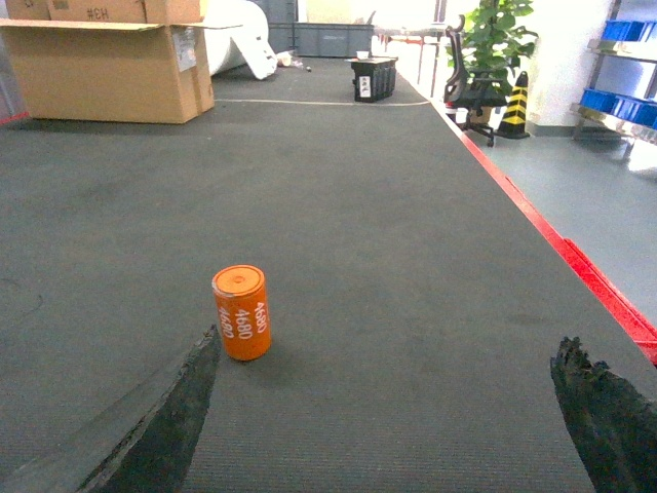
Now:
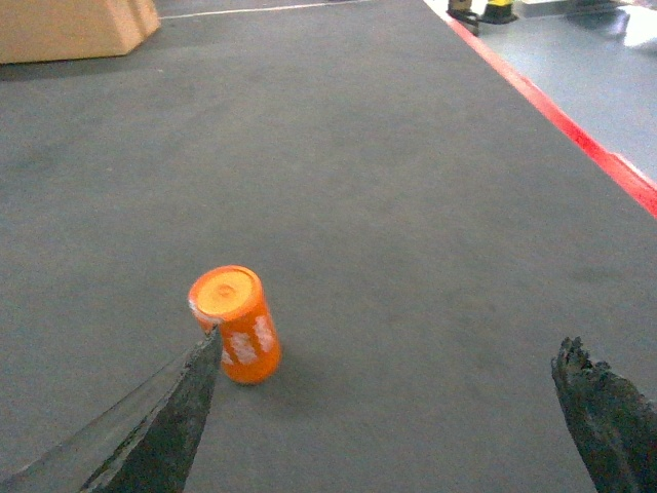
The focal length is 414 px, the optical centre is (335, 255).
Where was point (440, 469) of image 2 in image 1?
[378, 432]
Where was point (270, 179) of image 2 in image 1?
[284, 225]
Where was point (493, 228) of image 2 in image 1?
[455, 279]
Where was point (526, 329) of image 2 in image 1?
[465, 350]
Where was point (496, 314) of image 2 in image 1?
[443, 338]
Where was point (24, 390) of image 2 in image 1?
[71, 344]
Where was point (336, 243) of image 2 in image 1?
[328, 276]
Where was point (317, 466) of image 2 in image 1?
[285, 419]
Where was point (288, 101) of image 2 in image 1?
[309, 172]
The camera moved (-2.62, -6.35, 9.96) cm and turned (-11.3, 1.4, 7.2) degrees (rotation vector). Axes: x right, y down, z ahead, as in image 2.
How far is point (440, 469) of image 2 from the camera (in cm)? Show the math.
Match in image 1: (378, 432)
Lens distortion: small
With the camera's turn undone = (378, 432) rotated by (11.3, -1.4, -7.2) degrees = (381, 336)
Disparity in y = 336 - 469 = -133 px
Pixels from centre = 336 - 255 = 81 px
Depth = (focal length * move down - pixels from centre * move ahead) / disparity = (414 * (-6.35) - 81 * 9.96) / (-133) = (-2628.9 - 806.76) / (-133) = -3435.66 / (-133) = 25.8 cm
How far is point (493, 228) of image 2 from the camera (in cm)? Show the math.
Match in image 1: (455, 279)
Lens distortion: small
With the camera's turn undone = (455, 279) rotated by (11.3, -1.4, -7.2) degrees = (442, 183)
Disparity in x = 442 - 493 = -51 px
Pixels from centre = 442 - 335 = 107 px
Depth = (focal length * move right - pixels from centre * move ahead) / disparity = (414 * (-2.62) - 107 * 9.96) / (-51) = (-1084.68 - 1065.72) / (-51) = -2150.4 / (-51) = 42.2 cm
